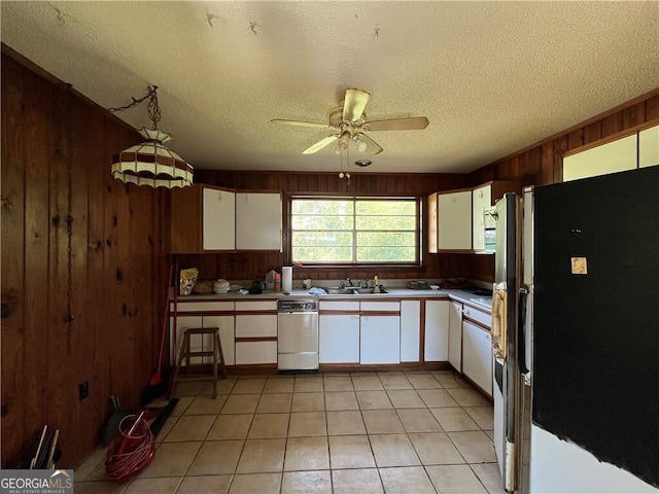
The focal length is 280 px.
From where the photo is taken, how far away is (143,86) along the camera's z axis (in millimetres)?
1703

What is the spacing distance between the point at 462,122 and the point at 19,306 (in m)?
3.02

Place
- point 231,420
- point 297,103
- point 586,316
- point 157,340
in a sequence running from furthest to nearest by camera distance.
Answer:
1. point 157,340
2. point 231,420
3. point 297,103
4. point 586,316

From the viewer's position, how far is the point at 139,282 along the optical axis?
2482mm

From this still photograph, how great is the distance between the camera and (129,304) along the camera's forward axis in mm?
2328

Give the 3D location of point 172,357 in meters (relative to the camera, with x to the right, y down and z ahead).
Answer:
(-1.68, 1.18, 2.98)

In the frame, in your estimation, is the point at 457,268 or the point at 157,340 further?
the point at 457,268

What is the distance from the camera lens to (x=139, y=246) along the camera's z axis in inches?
98.3

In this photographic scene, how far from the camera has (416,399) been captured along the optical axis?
2.65m

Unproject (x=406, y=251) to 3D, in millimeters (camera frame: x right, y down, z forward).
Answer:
(1048, 63, 3816)

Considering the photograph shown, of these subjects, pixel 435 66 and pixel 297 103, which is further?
pixel 297 103

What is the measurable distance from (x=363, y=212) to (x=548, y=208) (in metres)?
2.52

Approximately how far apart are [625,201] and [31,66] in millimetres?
2869

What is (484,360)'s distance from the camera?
102 inches

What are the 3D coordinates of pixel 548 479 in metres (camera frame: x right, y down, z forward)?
(1.08, 1.15, 1.38)

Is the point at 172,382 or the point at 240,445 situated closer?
the point at 240,445

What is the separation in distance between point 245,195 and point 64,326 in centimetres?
209

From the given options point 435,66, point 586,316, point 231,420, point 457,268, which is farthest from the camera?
point 457,268

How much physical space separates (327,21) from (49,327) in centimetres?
216

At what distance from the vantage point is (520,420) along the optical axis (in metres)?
1.52

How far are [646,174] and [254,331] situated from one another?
315cm

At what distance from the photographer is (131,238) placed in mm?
2377

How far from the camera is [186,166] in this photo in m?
1.69
